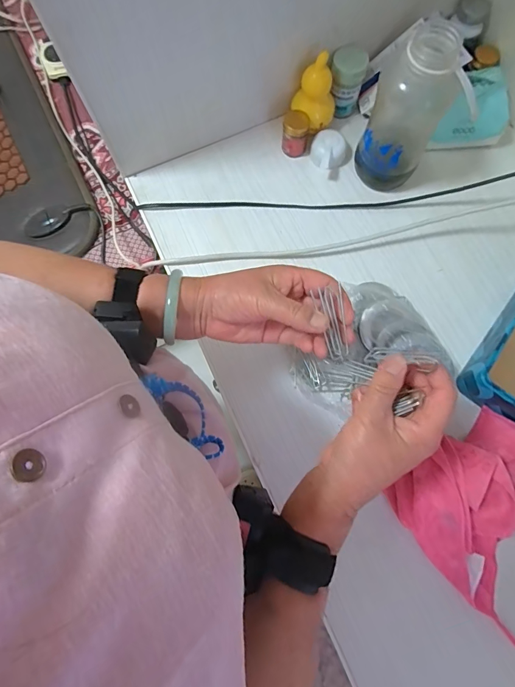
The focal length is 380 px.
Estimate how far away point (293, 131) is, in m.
0.558
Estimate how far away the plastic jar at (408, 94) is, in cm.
49.8
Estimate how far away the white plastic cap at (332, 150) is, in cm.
57.5
